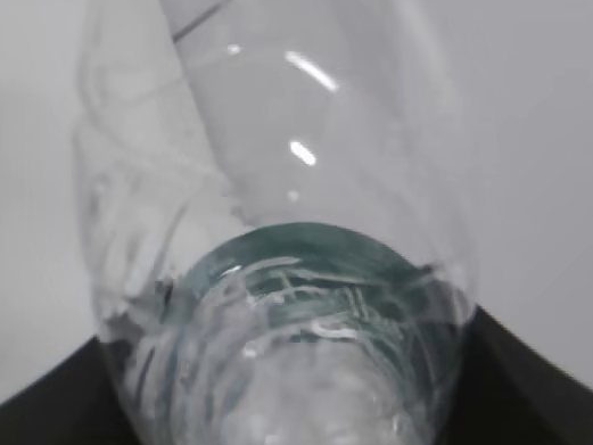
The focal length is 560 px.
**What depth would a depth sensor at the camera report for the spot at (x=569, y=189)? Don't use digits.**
Thirty-three centimetres

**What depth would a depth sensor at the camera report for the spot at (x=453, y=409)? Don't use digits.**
Ten centimetres

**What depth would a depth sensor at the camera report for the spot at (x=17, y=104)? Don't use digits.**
Thirty centimetres

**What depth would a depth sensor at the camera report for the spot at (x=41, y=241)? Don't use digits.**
Twenty-seven centimetres

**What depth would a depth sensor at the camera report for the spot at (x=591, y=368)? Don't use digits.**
Thirty-two centimetres

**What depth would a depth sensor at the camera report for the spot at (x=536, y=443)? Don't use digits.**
Seven centimetres

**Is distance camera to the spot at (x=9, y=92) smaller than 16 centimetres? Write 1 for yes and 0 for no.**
0

